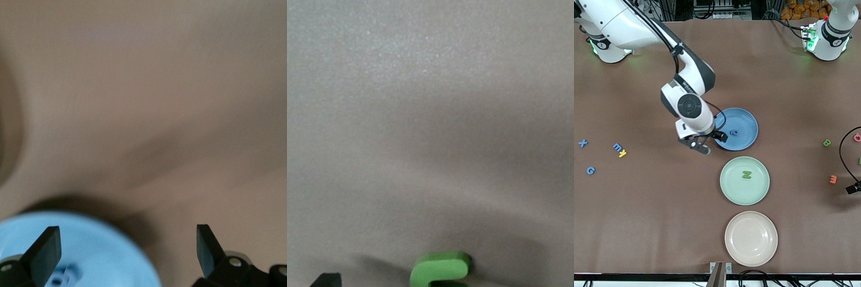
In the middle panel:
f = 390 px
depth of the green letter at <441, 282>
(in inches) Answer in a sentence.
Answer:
The green letter at <441, 282> sits 7 in from the camera.
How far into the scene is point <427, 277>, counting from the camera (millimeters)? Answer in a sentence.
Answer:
The z-distance from the camera to point <427, 277> is 160 mm.
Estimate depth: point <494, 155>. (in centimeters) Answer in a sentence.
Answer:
From where the picture was taken, point <494, 155> is about 16 cm away.
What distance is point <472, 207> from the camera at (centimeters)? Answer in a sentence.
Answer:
Seen from the camera, point <472, 207> lies at a depth of 16 cm.
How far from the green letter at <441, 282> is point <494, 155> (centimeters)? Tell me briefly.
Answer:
Straight-line distance, point <494, 155> to the green letter at <441, 282>: 6 cm.
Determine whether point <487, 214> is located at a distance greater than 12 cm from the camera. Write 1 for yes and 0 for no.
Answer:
1
